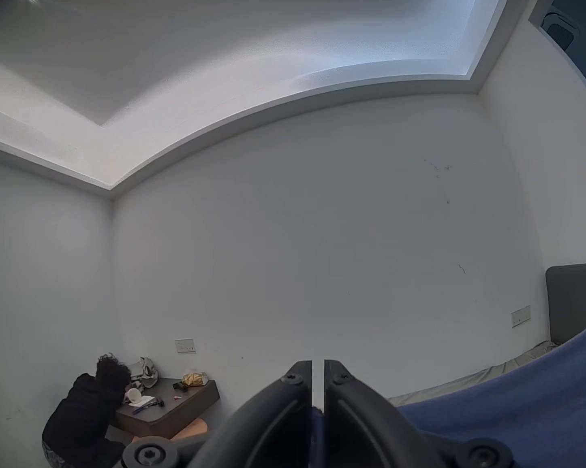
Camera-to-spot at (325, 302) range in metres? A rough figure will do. 1.2 metres.
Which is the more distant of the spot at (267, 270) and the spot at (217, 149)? The spot at (217, 149).
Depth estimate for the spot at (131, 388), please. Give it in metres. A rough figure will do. 1.0 metres.
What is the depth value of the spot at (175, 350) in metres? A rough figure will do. 1.4 metres.
